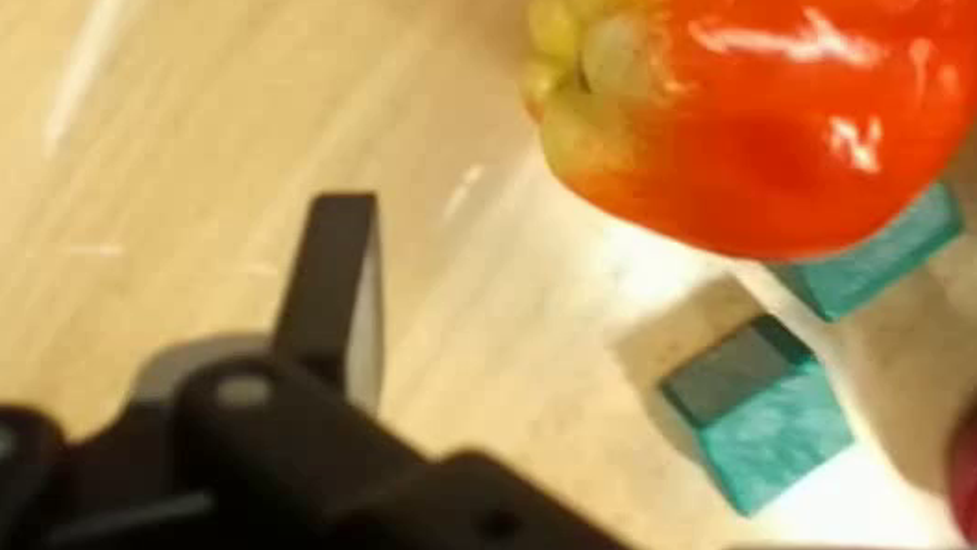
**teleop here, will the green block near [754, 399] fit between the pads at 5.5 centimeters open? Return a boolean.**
True

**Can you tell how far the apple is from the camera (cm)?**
21.2

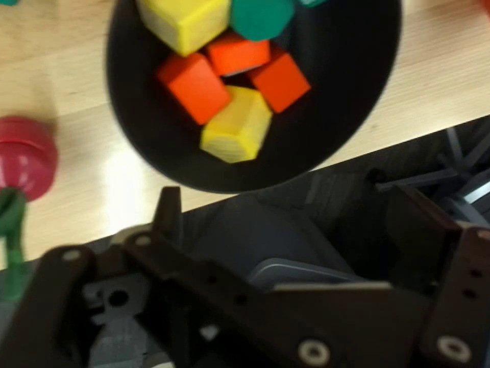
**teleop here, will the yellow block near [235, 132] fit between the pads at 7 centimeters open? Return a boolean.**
True

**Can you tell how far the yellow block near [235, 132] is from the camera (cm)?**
24.1

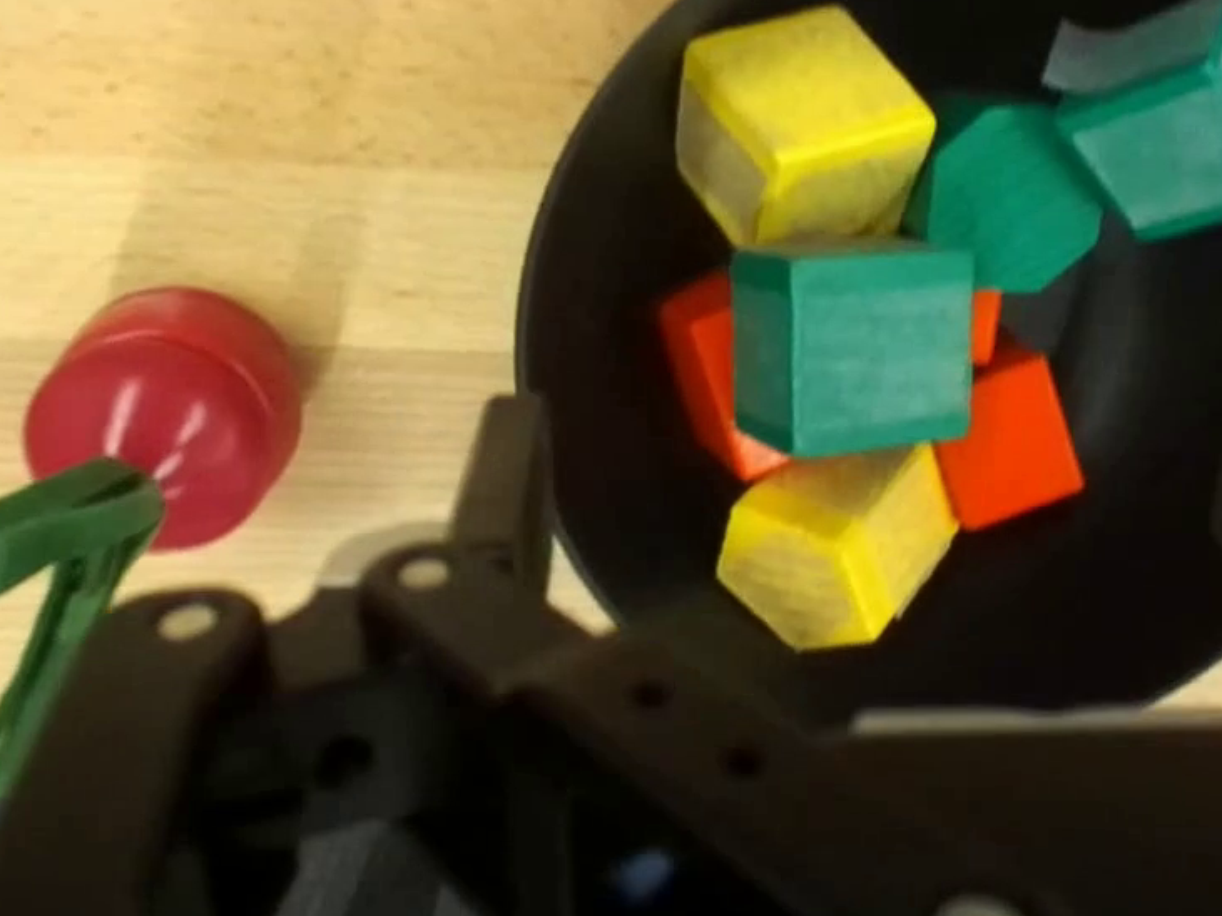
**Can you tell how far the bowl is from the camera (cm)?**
27.8

